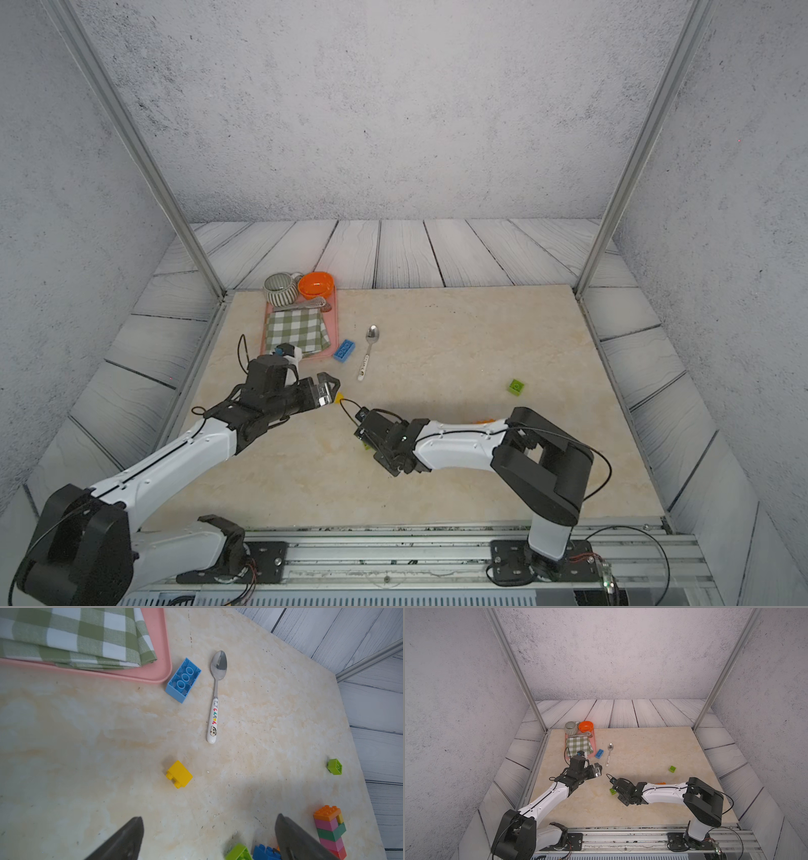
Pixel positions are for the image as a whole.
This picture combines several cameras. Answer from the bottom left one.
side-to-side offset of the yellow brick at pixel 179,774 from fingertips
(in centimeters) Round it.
4 cm to the left
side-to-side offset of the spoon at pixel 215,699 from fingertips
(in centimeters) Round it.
2 cm to the right
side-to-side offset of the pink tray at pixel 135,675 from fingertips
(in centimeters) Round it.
10 cm to the left
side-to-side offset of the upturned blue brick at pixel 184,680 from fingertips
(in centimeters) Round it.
3 cm to the left
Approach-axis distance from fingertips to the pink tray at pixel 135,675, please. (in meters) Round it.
0.16 m
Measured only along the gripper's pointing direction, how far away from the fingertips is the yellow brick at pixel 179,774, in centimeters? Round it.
9 cm
